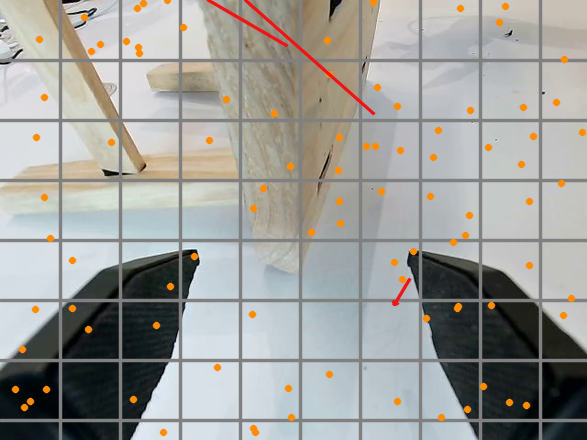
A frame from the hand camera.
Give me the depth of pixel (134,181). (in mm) 195 millimeters
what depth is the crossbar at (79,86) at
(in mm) 155 millimeters
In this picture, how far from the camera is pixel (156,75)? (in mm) 313 millimeters
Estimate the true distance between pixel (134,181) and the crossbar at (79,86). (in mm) 61 millimeters
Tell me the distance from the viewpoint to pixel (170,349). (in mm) 82 millimeters
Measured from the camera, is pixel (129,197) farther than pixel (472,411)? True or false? true
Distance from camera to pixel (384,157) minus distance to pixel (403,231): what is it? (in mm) 44 millimeters
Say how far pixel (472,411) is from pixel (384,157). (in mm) 181 millimeters
